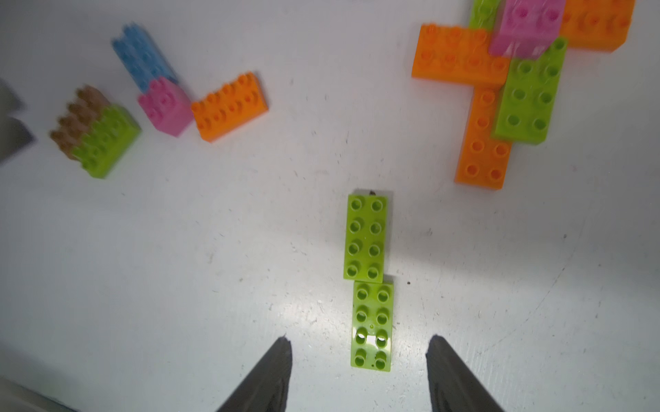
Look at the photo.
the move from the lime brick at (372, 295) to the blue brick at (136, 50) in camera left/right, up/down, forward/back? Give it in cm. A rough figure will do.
21 to the left, 20 up and 4 forward
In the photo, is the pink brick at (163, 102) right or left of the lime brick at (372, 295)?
left
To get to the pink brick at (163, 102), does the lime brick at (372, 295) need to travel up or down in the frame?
up
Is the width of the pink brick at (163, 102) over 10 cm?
No
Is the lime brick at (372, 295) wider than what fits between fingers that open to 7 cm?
No
